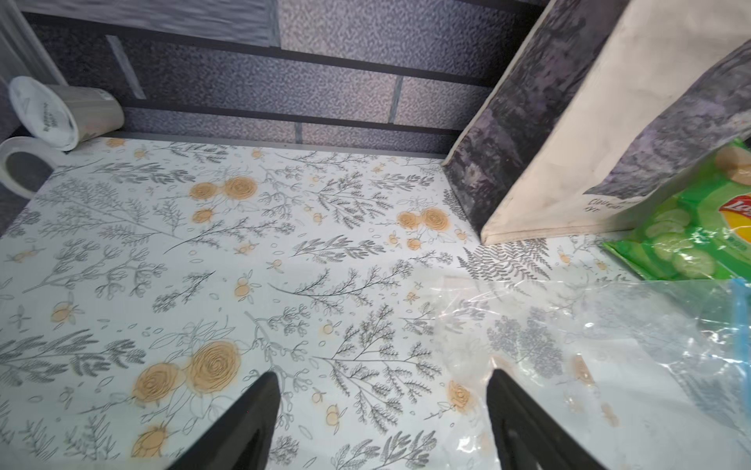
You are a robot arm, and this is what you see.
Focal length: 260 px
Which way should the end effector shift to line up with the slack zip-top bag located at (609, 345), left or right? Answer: Right, that's it.
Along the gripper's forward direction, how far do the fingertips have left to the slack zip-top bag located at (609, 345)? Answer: Roughly 15.6cm ahead of the tips.
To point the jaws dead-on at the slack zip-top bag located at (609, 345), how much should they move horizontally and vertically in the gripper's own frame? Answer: Shift 26.7cm to the right and 15.9cm down.
